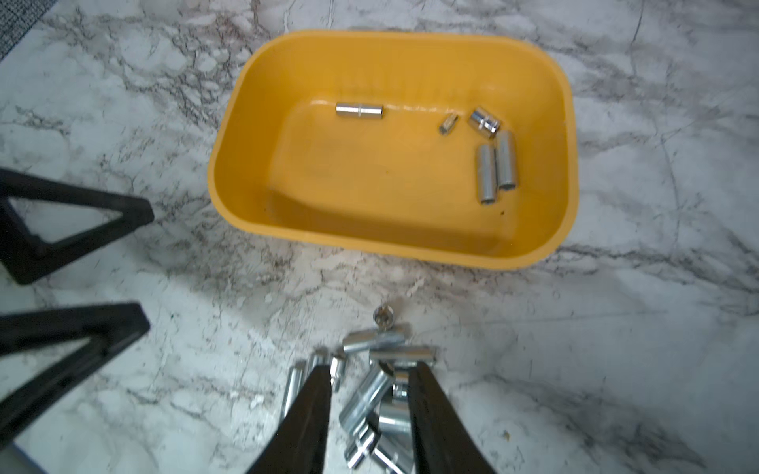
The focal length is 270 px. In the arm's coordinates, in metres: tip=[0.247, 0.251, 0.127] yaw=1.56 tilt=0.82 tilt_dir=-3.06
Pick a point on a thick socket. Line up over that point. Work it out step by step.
Thick socket: pixel (378, 380)
Where the gripper would land: (386, 358)
Offset right in the picture ≈ -0.006 m
Offset up in the picture ≈ -0.013 m
Picture right, in the arm's axes = (cos(yaw), sin(yaw)) = (cos(1.56), sin(1.56)) = (0.011, 1.000)
Picture up, in the arm's axes = (-sin(yaw), cos(yaw)) = (-1.000, 0.011)
Move = offset right × picture right + offset up × picture up = -0.006 × (0.011, 1.000) + (-0.013) × (-1.000, 0.011) = (0.013, -0.006) m
Goal = tip + move = (0.247, 0.251) + (0.013, -0.006) = (0.260, 0.245) m
Distance to move = √(0.013² + (-0.006)²) = 0.014 m
Lined up before moving (within 0.02 m)? 0.014 < 0.02, so yes
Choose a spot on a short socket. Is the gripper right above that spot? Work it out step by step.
Short socket: pixel (486, 124)
Where the gripper would land: (386, 358)
Offset right in the picture ≈ 0.092 m
Offset up in the picture ≈ 0.180 m
Picture right, in the arm's axes = (cos(yaw), sin(yaw)) = (cos(1.56), sin(1.56)) = (0.011, 1.000)
Picture up, in the arm's axes = (-sin(yaw), cos(yaw)) = (-1.000, 0.011)
Move = offset right × picture right + offset up × picture up = 0.092 × (0.011, 1.000) + 0.180 × (-1.000, 0.011) = (-0.179, 0.094) m
Goal = tip + move = (0.247, 0.251) + (-0.179, 0.094) = (0.068, 0.345) m
Distance to move = √((-0.179)² + 0.094²) = 0.202 m
Lined up (within 0.02 m)? 0.202 ≥ 0.02, so no
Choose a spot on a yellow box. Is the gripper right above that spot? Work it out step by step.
Yellow box: pixel (317, 176)
Where the gripper would land: (386, 358)
Offset right in the picture ≈ -0.065 m
Offset up in the picture ≈ 0.148 m
Picture right, in the arm's axes = (cos(yaw), sin(yaw)) = (cos(1.56), sin(1.56)) = (0.011, 1.000)
Picture up, in the arm's axes = (-sin(yaw), cos(yaw)) = (-1.000, 0.011)
Move = offset right × picture right + offset up × picture up = -0.065 × (0.011, 1.000) + 0.148 × (-1.000, 0.011) = (-0.149, -0.063) m
Goal = tip + move = (0.247, 0.251) + (-0.149, -0.063) = (0.098, 0.188) m
Distance to move = √((-0.149)² + (-0.063)²) = 0.162 m
Lined up (within 0.02 m)? 0.162 ≥ 0.02, so no
